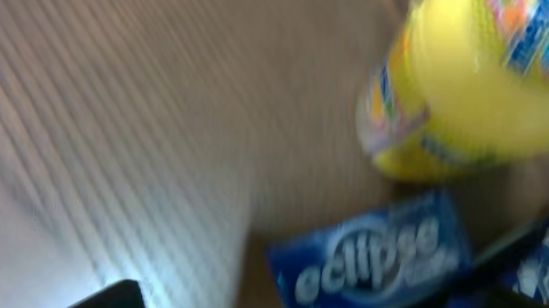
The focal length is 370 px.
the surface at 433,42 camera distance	3.6 in
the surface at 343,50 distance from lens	7.2 in
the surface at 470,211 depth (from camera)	6.6 in
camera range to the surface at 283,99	7.0 in
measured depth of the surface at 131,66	7.1 in
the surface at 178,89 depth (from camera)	7.0 in
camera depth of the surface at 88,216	6.5 in
